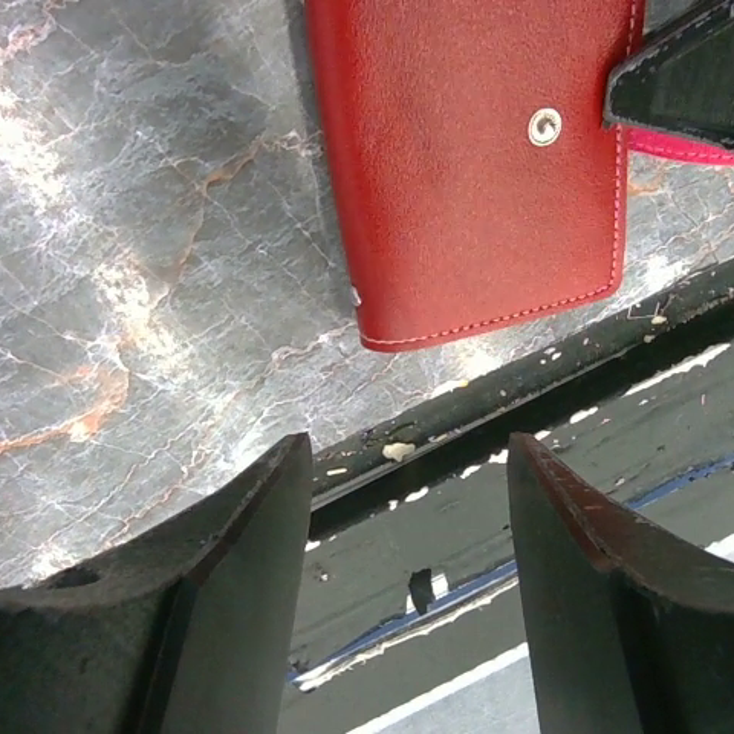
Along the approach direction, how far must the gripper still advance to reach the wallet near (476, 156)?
Approximately 6.0 centimetres.
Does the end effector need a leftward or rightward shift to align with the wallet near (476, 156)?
Right, judging by the image.
